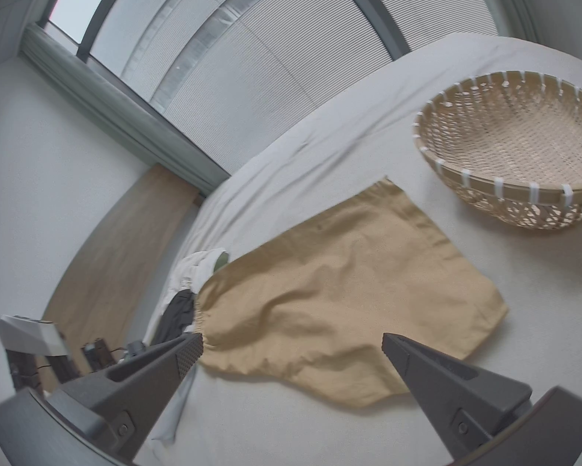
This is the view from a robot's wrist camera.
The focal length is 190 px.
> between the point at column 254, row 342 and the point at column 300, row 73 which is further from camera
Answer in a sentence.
Given the point at column 254, row 342 and the point at column 300, row 73, the farther one from the lens is the point at column 300, row 73.
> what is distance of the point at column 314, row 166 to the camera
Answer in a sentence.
The point at column 314, row 166 sits 0.498 m from the camera.
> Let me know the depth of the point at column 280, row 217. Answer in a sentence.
The depth of the point at column 280, row 217 is 0.463 m.
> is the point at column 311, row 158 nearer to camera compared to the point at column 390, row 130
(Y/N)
N
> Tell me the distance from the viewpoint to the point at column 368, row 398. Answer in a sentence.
In camera coordinates, the point at column 368, row 398 has a depth of 0.138 m.
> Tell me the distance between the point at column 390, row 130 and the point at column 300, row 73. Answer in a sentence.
In the real scene, the point at column 390, row 130 and the point at column 300, row 73 are separated by 0.894 m, point to point.
